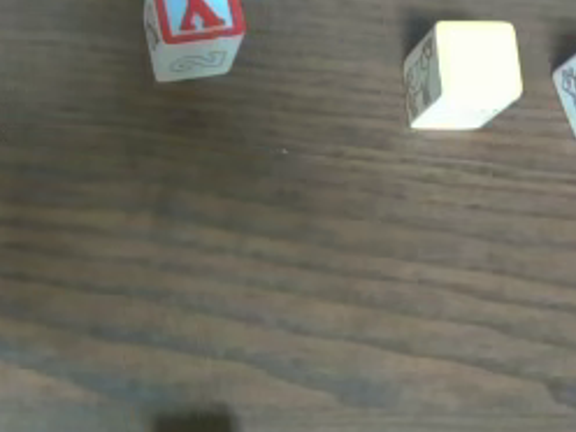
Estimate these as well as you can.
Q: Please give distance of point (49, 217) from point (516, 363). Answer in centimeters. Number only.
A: 18.1
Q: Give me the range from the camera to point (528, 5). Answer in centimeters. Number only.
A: 34.2
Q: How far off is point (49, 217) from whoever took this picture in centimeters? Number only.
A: 26.7
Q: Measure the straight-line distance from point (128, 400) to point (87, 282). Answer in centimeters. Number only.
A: 4.5
